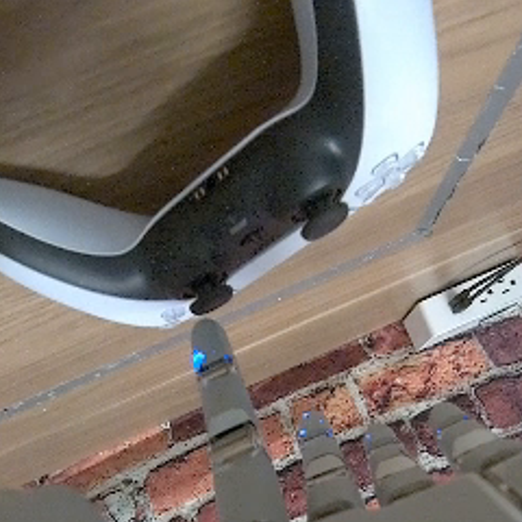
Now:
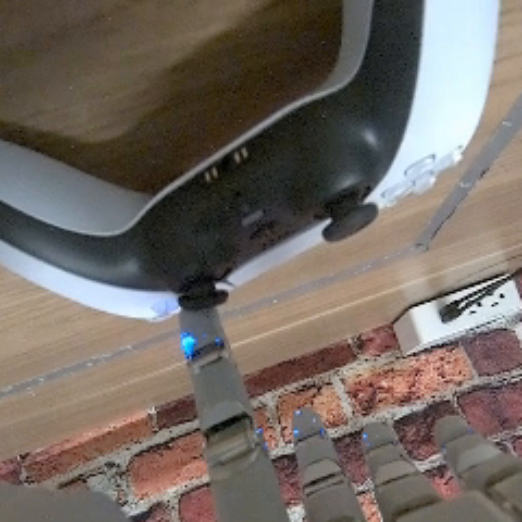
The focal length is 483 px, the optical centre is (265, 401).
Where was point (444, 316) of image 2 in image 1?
[455, 307]
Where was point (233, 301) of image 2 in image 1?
[237, 301]
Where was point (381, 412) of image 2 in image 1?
[398, 409]
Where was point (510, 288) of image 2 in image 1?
[520, 273]
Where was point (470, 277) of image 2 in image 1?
[478, 265]
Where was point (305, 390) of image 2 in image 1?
[319, 393]
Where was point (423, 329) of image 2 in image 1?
[434, 322]
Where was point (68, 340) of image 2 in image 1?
[73, 349]
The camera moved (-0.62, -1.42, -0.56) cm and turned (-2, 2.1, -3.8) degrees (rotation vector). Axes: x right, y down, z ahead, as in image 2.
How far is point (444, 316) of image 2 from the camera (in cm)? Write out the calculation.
Match in image 1: (455, 307)
Lens distortion: small, but non-square pixels can throw off triangulation
Estimated depth ~ 57.1 cm
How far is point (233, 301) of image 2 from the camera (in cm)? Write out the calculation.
Match in image 1: (237, 301)
Lens distortion: small, but non-square pixels can throw off triangulation
Estimated depth ~ 34.8 cm
